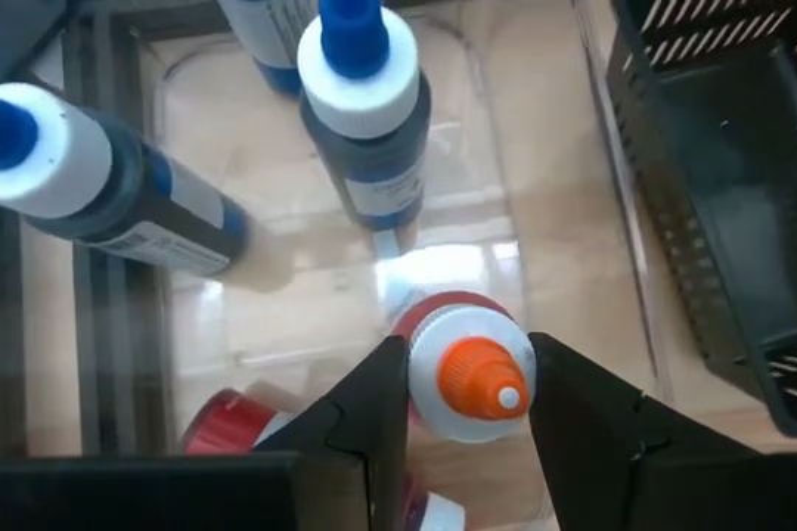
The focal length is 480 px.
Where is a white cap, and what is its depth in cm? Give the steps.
Position in the image: (56, 182)
Edges: (9, 206), (63, 101)
Size in the image = √((63 - 9)² + (206 - 101)²) = 118 px
Actual size ≈ 2.6 cm
Depth = focal length · actual size / size in the image = 480 · 2.6 / 118 = 10.6 cm
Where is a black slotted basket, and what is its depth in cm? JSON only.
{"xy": [751, 80], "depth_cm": 21.4}
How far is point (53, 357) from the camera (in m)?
0.191
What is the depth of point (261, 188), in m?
0.203
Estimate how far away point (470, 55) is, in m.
0.212
